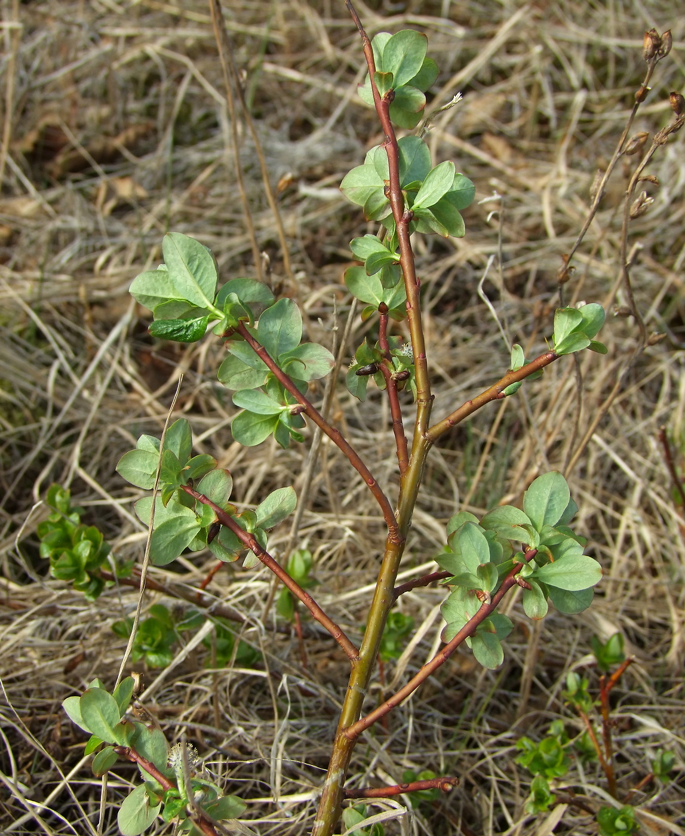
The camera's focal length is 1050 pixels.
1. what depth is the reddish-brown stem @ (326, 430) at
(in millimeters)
345
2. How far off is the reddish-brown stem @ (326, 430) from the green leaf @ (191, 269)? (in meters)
0.067
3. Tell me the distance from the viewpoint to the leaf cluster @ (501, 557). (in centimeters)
34.0
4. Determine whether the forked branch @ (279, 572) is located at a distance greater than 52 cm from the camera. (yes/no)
No.
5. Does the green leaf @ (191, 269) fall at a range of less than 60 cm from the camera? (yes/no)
Yes.
